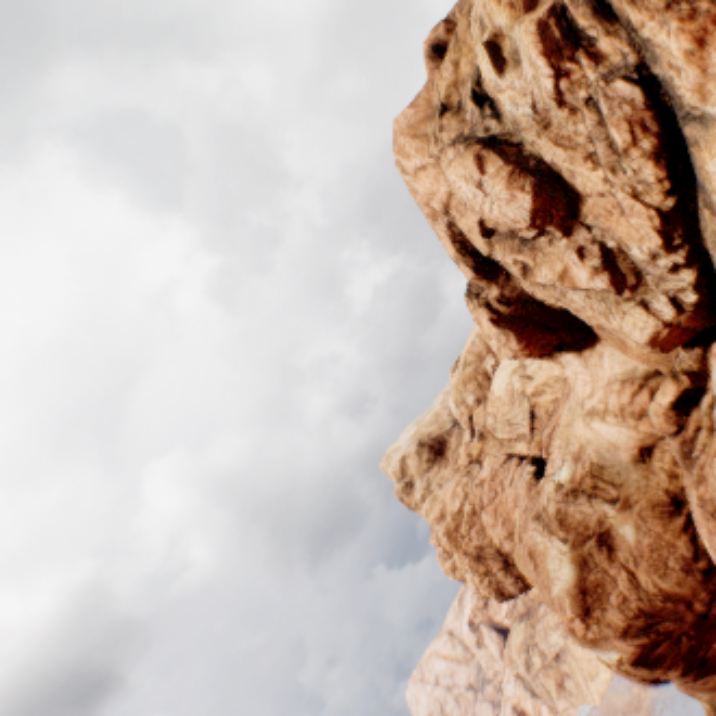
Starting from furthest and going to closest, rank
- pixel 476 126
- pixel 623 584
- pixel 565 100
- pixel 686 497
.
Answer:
pixel 623 584 → pixel 686 497 → pixel 476 126 → pixel 565 100

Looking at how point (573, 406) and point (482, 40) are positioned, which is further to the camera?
point (573, 406)

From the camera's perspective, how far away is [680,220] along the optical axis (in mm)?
16655

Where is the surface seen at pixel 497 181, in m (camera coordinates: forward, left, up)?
(18.55, -4.12, 4.95)

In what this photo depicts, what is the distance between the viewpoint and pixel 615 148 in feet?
54.6

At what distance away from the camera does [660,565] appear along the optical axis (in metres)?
26.8

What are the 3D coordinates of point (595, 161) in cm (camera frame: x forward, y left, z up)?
(1740, -655, 527)

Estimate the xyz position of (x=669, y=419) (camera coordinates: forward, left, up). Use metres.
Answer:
(20.75, -10.01, -1.92)

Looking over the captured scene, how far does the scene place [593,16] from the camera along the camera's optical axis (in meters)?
16.9

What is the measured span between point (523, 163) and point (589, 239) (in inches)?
111

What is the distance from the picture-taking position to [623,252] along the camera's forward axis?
18.2 metres

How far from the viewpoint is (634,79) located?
16.2 meters

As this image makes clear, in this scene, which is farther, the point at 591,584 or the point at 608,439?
the point at 591,584

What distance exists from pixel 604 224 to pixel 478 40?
6.74 metres

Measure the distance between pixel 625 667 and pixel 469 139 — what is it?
23.7m

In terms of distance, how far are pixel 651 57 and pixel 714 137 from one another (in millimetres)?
2948

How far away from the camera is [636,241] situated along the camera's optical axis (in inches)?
688

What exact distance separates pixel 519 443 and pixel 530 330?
45038 mm

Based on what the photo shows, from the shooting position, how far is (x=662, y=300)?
723 inches

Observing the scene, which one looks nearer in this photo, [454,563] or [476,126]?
[476,126]

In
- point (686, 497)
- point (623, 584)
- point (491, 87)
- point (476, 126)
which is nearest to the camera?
point (491, 87)

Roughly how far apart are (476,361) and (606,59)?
2415 inches

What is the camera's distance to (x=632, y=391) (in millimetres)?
24485
